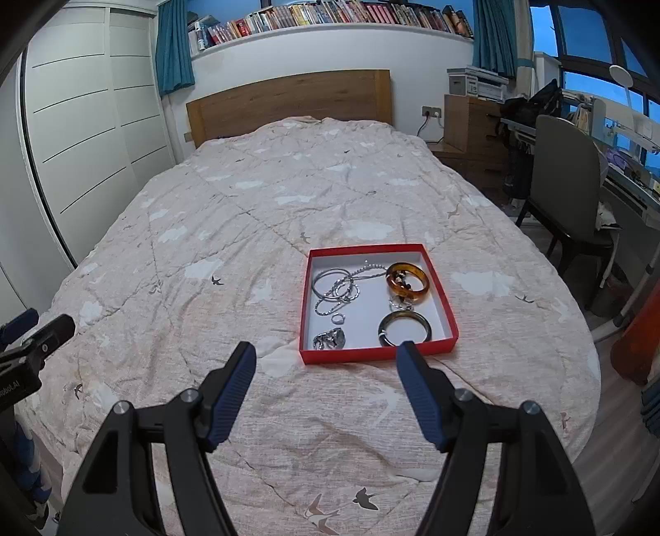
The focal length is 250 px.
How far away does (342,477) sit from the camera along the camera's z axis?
0.701 feet

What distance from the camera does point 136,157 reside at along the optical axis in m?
1.231

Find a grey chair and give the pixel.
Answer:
[565,181]

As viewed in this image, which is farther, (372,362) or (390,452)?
(372,362)

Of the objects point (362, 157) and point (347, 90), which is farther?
point (347, 90)

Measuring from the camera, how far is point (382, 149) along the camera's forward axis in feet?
3.390

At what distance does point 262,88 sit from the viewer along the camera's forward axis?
4.639ft

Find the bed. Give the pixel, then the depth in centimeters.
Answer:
(206, 230), 60.7 centimeters

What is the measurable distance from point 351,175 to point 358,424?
782 millimetres

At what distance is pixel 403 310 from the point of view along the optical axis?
1.178ft

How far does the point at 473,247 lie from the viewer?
45.0 centimetres

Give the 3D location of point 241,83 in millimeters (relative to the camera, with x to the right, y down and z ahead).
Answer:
(-628, -1453, 1398)

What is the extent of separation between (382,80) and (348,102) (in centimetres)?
30.7

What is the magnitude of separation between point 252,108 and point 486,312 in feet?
6.300

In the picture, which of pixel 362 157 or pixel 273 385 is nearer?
pixel 273 385

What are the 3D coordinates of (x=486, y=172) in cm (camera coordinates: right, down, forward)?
(115.5, -76.4, 144.8)

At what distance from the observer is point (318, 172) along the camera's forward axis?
87.4 centimetres

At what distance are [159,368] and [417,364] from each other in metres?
0.393

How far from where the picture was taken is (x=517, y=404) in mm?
216

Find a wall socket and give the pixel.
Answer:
(431, 111)

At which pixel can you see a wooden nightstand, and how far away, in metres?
(470, 120), 1.234 metres

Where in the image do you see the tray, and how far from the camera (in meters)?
[306, 288], 0.379 meters
